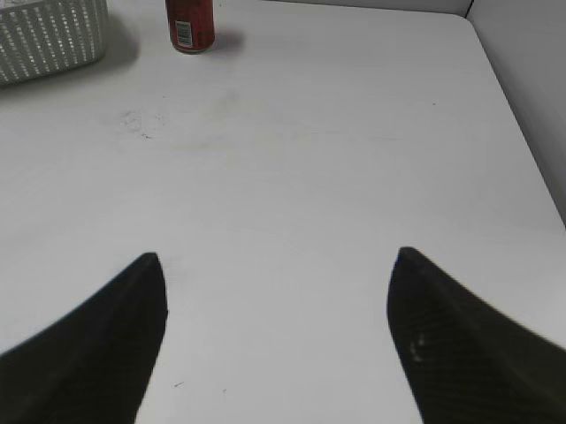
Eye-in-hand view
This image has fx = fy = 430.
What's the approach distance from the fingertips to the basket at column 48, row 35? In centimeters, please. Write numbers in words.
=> thirty-seven centimetres
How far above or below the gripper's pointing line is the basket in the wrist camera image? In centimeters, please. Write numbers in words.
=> up by four centimetres
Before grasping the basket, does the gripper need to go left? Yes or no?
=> yes
